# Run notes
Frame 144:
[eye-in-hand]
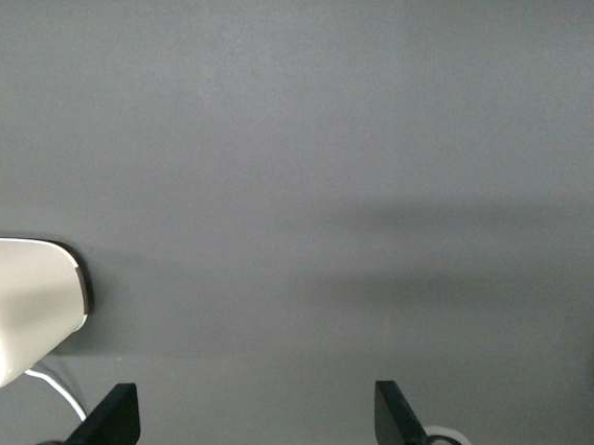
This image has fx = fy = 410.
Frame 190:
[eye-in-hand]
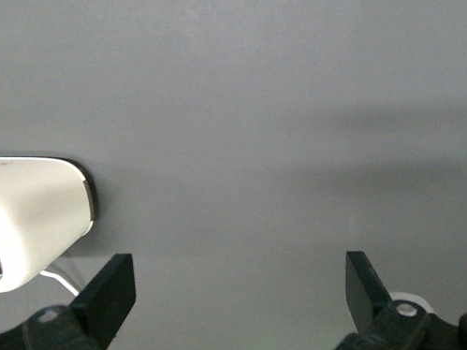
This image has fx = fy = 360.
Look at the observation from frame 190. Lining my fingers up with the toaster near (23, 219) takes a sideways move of 286 mm to the left.
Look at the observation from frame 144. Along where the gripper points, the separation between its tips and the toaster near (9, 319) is 256 mm.
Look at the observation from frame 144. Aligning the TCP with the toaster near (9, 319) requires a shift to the left.
